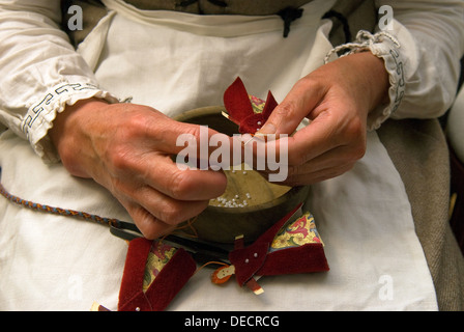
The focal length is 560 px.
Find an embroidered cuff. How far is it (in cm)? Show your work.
Location: (392, 67)
Endpoints: (368, 31), (393, 113)
Size in pixels = sqrt((393 - 368)^2 + (113 - 31)^2) = 86 px
Physical size: about 6.8 cm
Distance from the camera = focal length * physical size / size in pixels = 560 * 6.8 / 86 = 44.3 cm
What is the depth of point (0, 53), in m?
0.438
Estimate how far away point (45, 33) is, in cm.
46.2
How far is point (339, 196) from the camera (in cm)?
41.7
